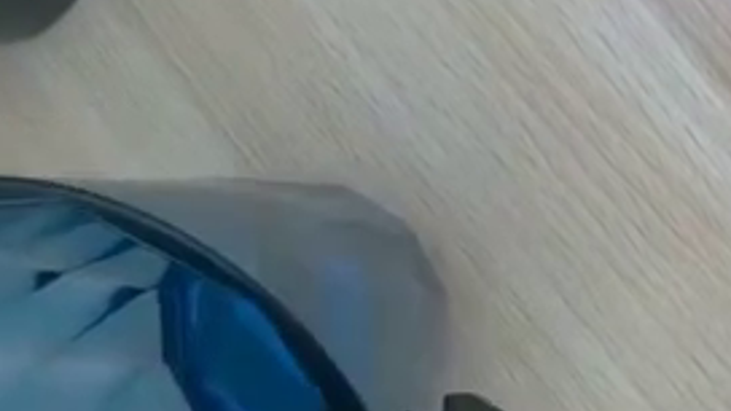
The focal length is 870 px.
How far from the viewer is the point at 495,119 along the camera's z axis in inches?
7.46

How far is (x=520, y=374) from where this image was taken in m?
0.196

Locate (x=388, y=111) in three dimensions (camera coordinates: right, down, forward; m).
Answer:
(0.005, -0.020, 0.194)

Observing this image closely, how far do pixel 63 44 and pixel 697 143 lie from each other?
0.144 m

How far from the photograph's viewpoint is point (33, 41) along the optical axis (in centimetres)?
21.0

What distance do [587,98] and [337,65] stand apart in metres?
0.054

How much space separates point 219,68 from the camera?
0.658 feet

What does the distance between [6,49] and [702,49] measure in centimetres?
16.9

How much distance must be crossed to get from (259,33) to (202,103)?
0.021 metres

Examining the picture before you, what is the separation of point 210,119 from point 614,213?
0.302 ft

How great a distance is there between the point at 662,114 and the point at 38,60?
143 mm

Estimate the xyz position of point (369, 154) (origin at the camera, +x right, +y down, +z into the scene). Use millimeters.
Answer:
(1, -11, 196)

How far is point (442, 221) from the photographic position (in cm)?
19.5

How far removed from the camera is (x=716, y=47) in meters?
0.218

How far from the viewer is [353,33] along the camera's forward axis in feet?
0.634

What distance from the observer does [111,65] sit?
0.675ft

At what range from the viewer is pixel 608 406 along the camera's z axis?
19.4cm

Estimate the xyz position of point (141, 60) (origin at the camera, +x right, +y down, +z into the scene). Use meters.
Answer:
(-0.052, -0.034, 0.204)
